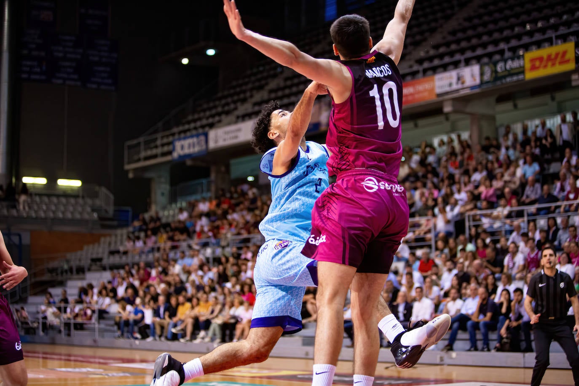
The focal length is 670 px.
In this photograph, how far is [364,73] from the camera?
377 centimetres

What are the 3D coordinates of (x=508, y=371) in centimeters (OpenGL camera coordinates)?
(318, -258, -974)

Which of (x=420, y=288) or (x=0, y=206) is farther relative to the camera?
(x=0, y=206)

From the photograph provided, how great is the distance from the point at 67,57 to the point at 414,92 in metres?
16.7

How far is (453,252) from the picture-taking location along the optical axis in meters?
13.1

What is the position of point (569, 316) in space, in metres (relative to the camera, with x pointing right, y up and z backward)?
(4.16, -1.84, -9.99)

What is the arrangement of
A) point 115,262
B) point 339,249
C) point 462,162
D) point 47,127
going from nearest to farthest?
point 339,249 < point 462,162 < point 115,262 < point 47,127

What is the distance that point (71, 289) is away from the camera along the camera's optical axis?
77.3ft

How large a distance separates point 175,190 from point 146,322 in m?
12.1

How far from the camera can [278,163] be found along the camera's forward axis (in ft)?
14.6

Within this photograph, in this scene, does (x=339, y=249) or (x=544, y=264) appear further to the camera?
(x=544, y=264)

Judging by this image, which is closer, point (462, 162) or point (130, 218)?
point (462, 162)

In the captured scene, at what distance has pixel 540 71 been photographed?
50.6 feet

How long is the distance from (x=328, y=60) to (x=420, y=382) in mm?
5711

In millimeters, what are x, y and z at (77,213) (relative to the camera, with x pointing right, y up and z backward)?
(-8747, -825, -27719)

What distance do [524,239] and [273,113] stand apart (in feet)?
27.1

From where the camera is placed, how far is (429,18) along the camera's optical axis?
73.1 feet

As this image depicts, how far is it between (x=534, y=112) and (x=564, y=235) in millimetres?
7587

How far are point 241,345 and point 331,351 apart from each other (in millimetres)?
1229

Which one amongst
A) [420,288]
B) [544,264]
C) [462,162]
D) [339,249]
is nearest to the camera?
[339,249]

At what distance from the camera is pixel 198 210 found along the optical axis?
2445 centimetres

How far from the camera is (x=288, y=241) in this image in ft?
15.0

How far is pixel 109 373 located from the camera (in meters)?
9.72
